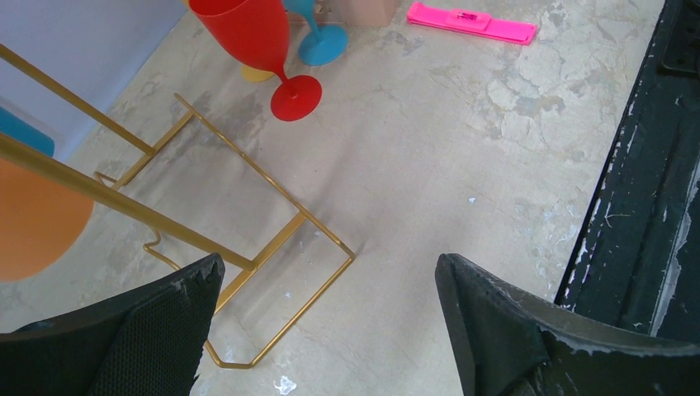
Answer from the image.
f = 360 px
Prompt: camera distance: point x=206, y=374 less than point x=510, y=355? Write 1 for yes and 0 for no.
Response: 0

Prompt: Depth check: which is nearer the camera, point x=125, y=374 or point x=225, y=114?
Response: point x=125, y=374

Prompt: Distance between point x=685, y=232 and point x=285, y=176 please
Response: 38.5 centimeters

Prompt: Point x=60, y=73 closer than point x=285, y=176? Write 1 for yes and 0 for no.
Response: 0

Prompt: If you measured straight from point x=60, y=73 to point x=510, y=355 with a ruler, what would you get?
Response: 72.2 centimeters

